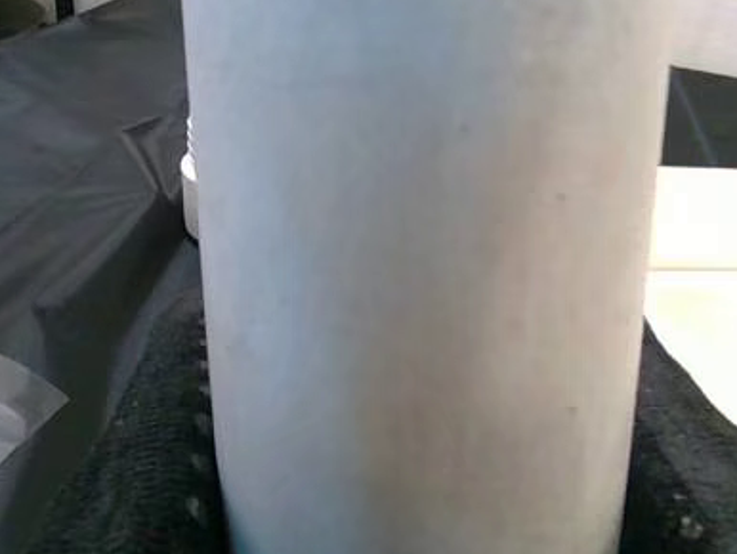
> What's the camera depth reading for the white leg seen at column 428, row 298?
5.2 cm
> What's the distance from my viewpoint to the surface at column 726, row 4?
77.2 cm
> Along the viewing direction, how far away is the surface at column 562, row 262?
5.3 cm
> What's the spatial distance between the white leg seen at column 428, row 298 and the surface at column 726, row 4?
84.0 cm
